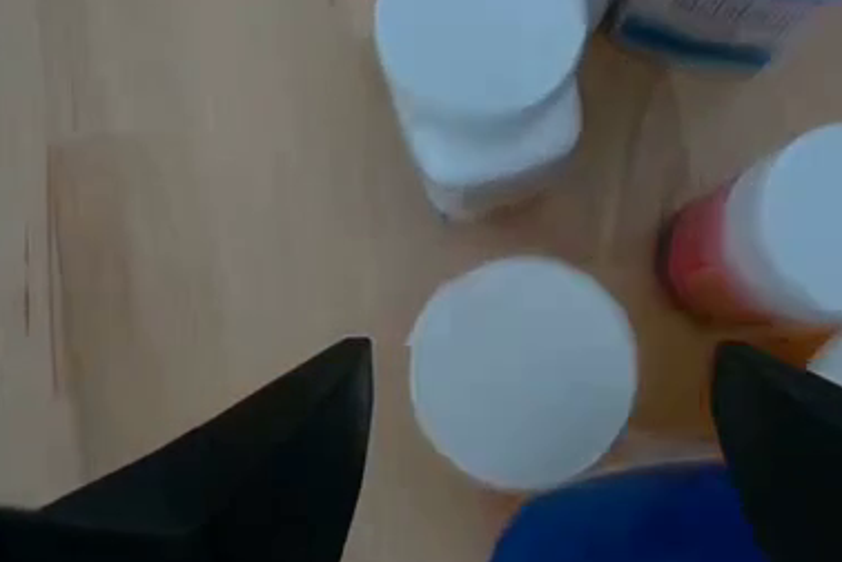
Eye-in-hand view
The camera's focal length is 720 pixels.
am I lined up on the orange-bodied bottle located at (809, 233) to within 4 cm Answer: no
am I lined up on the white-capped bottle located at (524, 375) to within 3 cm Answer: yes
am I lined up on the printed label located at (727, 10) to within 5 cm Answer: no
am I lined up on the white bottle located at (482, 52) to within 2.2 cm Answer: no
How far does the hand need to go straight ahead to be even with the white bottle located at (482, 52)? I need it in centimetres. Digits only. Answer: 3.9
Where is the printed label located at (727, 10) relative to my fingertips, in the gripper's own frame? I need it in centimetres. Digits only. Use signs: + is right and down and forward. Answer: [4.9, -5.1, 9.3]
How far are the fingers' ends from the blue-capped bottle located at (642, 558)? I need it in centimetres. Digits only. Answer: 3.8
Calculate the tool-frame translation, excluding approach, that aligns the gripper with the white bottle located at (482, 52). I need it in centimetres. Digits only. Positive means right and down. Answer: [-1.2, -4.5]
